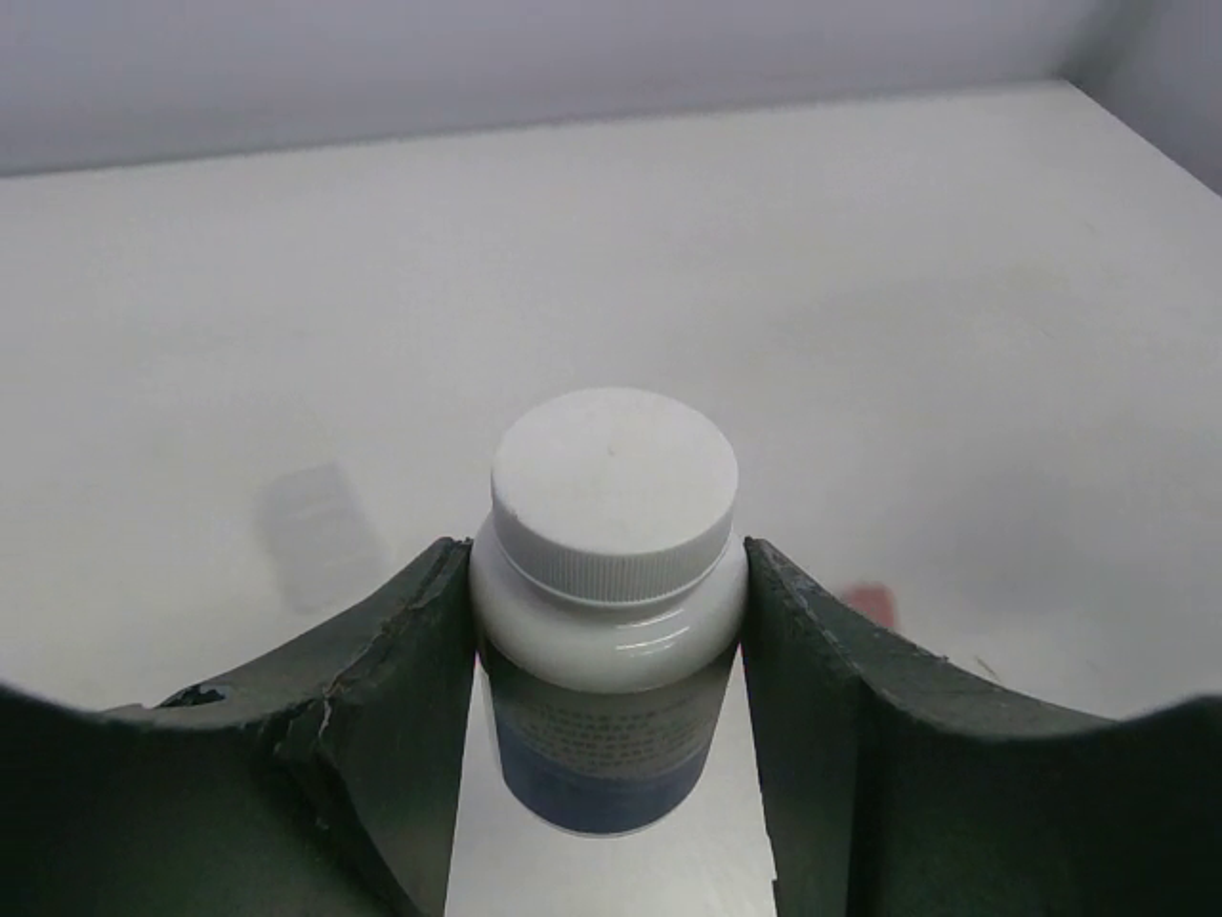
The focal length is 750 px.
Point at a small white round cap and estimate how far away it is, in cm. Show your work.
Location: (613, 478)
Opposite edges: (493, 495), (734, 495)
Apparent span = 734 - 493 = 241 px
Real span ≈ 3.6 cm
Distance = focal length · real span / apparent span = 750 · 3.6 / 241 = 11.2 cm
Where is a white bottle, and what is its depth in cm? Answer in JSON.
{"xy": [608, 558], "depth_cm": 10.3}
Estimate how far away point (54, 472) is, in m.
0.34
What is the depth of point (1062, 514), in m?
0.40
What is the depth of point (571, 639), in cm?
11.3
